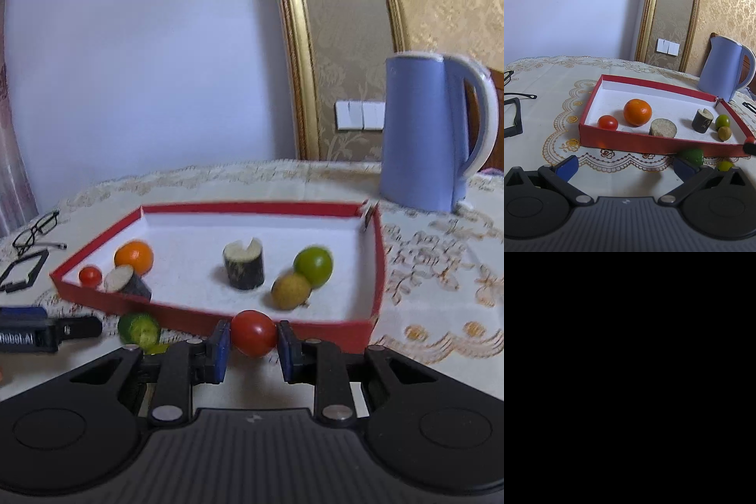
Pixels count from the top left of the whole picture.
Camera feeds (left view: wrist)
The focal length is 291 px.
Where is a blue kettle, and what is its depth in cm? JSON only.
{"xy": [427, 136], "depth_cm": 31.3}
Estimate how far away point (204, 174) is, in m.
0.661
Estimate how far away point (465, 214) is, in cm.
34.0
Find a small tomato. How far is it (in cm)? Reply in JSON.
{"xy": [90, 275], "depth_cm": 27.7}
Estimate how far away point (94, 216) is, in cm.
51.9
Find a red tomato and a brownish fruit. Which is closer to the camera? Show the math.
Red tomato: pixel (254, 332), depth: about 12.8 cm
Brownish fruit: pixel (290, 291), depth: about 21.4 cm
Depths: 12.8 < 21.4
Closer: red tomato
